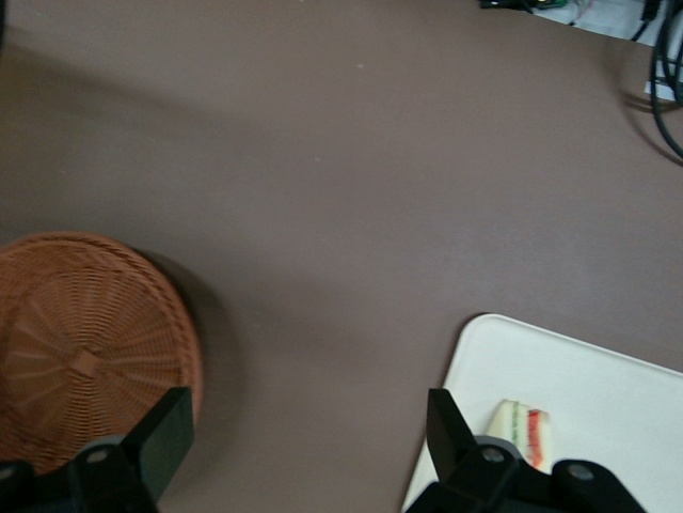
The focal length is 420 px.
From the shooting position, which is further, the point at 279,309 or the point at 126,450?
the point at 279,309

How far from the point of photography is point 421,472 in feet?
1.468

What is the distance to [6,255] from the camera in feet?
1.399

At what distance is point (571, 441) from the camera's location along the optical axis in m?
0.438

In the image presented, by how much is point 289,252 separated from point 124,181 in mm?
211

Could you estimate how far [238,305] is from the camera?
465 millimetres

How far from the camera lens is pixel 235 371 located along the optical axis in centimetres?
46.6

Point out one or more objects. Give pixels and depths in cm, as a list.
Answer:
- sandwich (526, 433): 42.6 cm
- weave (86, 343): 46.2 cm

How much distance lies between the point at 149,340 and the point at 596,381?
48.4 centimetres

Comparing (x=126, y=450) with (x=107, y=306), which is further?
(x=107, y=306)

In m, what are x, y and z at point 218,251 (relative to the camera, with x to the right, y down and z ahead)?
(-0.142, -0.012, 0.467)

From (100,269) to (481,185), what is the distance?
0.430 metres

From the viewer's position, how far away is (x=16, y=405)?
1.547 ft

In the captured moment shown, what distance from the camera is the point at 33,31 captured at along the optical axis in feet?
1.582

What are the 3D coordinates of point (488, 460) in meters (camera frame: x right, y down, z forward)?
(0.036, 0.049, 0.102)

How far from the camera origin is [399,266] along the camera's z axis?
1.483 feet

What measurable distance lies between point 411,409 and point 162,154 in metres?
0.401
